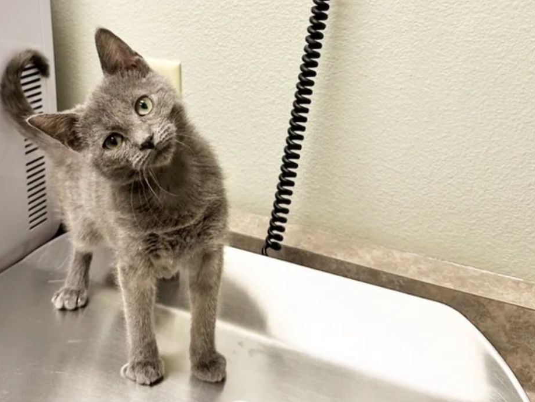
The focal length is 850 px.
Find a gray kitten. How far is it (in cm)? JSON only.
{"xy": [134, 197], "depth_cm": 57.7}
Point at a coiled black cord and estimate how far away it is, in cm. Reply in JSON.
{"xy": [314, 36], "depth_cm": 65.3}
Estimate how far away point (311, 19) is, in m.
0.650
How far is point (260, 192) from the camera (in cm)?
72.6
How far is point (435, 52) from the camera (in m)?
0.632
